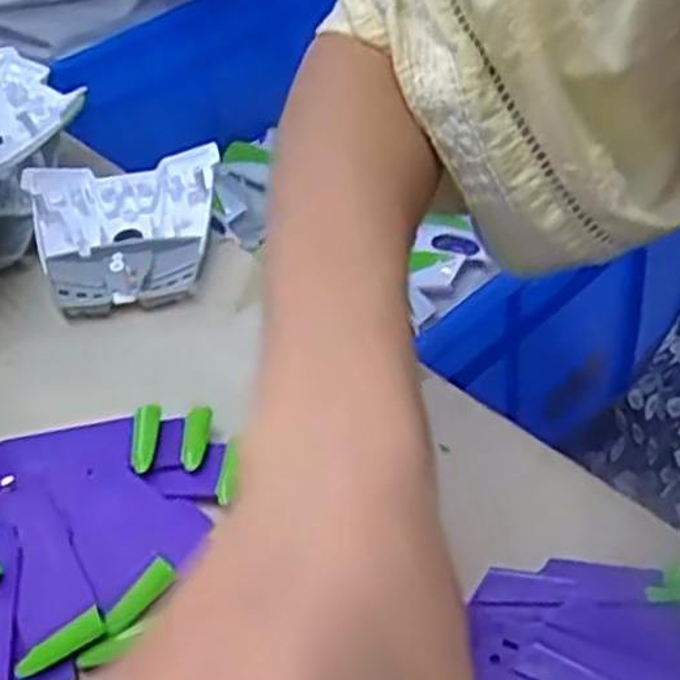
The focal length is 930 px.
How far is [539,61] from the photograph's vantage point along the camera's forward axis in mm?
303

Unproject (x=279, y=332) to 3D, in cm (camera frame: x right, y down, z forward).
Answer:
(-1.7, -0.2, 27.0)

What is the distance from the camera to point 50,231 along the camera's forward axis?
18.72 inches

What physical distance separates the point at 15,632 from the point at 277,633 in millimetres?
158

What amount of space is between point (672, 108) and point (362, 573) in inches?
7.13

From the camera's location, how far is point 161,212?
49.1 cm

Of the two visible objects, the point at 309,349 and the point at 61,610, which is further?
the point at 61,610

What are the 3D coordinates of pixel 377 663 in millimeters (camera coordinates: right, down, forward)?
(7, 64, 185)

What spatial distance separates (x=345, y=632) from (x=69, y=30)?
81.9 centimetres

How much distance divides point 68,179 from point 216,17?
42.1 centimetres

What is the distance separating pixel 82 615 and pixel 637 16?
25.3 cm

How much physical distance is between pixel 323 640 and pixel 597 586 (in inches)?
5.67

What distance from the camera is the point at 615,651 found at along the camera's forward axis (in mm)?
283

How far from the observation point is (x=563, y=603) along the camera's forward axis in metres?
0.294

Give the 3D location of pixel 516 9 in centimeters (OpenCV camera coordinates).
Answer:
(5.5, -10.4, 29.4)

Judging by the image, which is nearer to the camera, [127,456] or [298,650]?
[298,650]

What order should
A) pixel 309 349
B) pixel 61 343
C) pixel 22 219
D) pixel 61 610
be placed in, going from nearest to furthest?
pixel 309 349 < pixel 61 610 < pixel 61 343 < pixel 22 219

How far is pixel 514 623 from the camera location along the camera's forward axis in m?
0.290

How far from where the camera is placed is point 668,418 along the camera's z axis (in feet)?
1.509

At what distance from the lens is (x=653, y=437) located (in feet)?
1.549

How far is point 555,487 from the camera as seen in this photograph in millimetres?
352

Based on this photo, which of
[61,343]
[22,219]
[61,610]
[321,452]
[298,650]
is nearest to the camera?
[298,650]

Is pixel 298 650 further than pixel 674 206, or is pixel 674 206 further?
pixel 674 206
